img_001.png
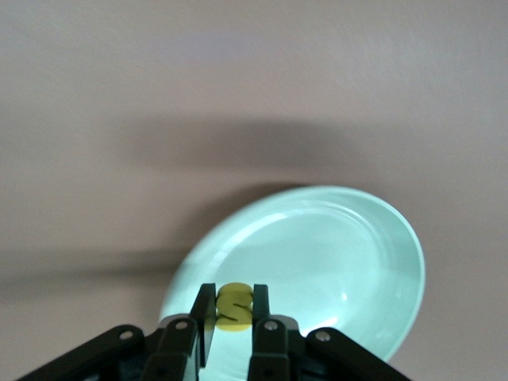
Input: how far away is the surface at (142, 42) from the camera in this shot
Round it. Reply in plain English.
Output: Roughly 0.16 m.
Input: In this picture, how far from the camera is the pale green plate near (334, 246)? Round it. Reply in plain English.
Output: Estimated at 0.23 m.
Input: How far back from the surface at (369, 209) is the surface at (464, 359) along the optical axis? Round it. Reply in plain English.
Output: About 0.12 m further away.
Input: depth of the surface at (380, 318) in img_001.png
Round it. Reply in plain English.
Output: Roughly 0.26 m.
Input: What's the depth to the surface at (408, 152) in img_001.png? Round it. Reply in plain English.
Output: Depth: 0.23 m.
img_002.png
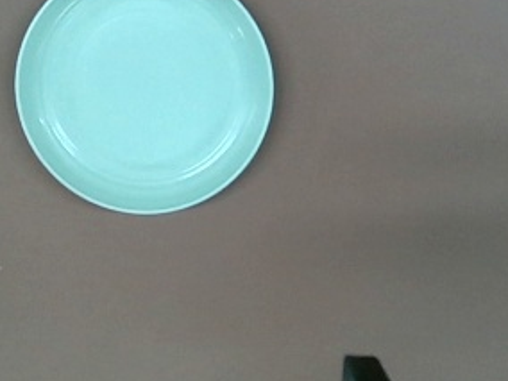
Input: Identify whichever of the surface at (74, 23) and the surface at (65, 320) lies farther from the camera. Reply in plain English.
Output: It's the surface at (65, 320).
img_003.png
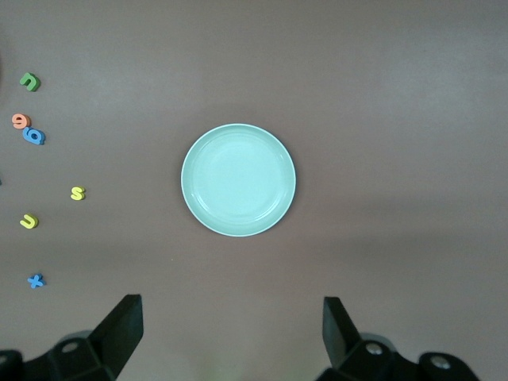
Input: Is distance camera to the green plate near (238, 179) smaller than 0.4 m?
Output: No
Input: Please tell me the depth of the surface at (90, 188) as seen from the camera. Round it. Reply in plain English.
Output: Around 0.56 m.
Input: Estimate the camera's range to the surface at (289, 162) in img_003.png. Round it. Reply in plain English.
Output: The depth is 0.53 m.
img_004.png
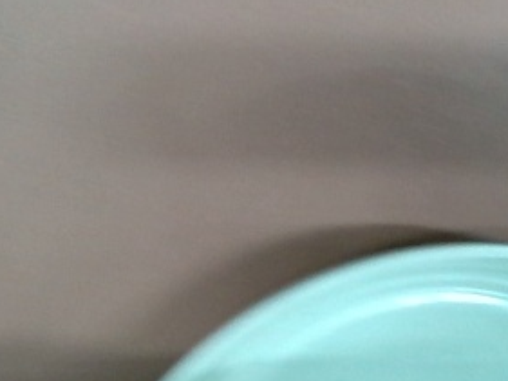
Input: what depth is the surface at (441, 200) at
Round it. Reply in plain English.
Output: Its depth is about 0.19 m.
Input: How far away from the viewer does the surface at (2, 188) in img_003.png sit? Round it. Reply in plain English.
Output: That's 0.56 m.
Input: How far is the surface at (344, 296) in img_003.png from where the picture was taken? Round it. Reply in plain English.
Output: 0.60 m, roughly.
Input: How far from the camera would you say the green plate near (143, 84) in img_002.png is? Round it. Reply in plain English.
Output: 0.54 m or so.
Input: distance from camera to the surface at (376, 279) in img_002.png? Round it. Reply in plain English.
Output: Around 0.61 m.
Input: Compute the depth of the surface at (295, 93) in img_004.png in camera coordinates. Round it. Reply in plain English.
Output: 0.18 m, roughly.
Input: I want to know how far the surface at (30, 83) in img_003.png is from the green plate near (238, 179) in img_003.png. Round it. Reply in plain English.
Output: Around 0.39 m, point to point.
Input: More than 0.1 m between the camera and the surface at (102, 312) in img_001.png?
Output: Yes
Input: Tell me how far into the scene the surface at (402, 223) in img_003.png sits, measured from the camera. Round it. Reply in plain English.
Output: Estimated at 0.57 m.
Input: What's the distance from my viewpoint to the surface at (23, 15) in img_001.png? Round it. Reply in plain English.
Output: It's roughly 0.15 m from the lens.
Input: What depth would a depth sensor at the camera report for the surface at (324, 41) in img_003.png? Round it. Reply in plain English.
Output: 0.51 m, roughly.
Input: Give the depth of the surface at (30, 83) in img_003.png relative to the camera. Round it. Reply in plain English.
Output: The depth is 0.52 m.
